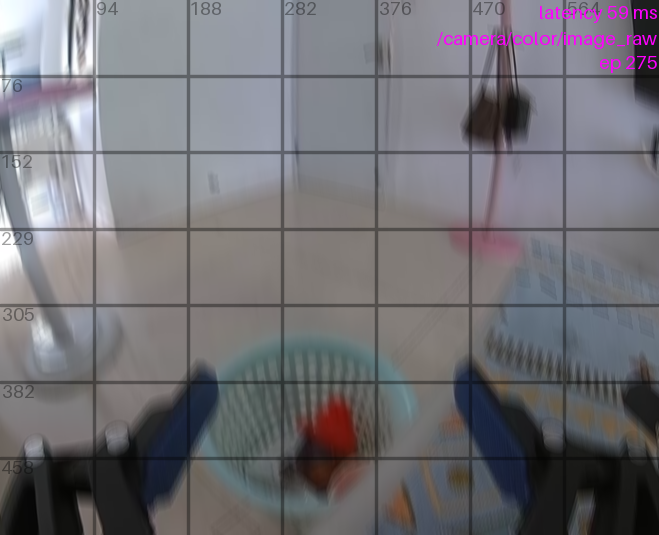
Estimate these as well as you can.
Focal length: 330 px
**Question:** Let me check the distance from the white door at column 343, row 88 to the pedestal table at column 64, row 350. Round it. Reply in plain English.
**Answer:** Straight-line distance, the white door at column 343, row 88 to the pedestal table at column 64, row 350: 2.00 metres.

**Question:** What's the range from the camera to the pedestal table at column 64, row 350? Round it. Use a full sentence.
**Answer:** Looking through the camera, the pedestal table at column 64, row 350 is about 0.70 metres away.

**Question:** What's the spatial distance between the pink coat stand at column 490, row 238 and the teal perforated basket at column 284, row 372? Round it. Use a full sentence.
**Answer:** The pink coat stand at column 490, row 238 and the teal perforated basket at column 284, row 372 are 1.30 metres apart.

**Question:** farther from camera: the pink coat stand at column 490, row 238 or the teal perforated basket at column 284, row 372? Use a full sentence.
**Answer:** In this photo, of the pink coat stand at column 490, row 238 and the teal perforated basket at column 284, row 372, the more distant one is the pink coat stand.

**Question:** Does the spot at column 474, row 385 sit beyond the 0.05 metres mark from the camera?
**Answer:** yes

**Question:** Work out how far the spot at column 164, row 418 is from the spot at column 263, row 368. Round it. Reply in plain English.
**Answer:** Straight-line distance, the spot at column 164, row 418 to the spot at column 263, row 368: 0.41 metres.

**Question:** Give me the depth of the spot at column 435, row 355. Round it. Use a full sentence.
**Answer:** Judging by eye, the spot at column 435, row 355 is 0.81 metres from the camera.

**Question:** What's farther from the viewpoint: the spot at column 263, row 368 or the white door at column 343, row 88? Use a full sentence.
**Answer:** Of the spot at column 263, row 368 and the white door at column 343, row 88, the one farther from the camera is the white door at column 343, row 88.

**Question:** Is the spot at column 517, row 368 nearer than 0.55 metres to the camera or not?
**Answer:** yes

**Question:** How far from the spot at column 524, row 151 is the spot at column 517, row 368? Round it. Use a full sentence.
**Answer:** Between the spot at column 517, row 368 and the spot at column 524, row 151, the distance is 1.54 metres.

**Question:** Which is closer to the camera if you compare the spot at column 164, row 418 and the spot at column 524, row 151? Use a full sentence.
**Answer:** When the spot at column 164, row 418 and the spot at column 524, row 151 are compared by distance to the camera, the closer is the spot at column 164, row 418.

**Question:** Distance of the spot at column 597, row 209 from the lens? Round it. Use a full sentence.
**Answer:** Judging by eye, the spot at column 597, row 209 is 1.21 metres from the camera.

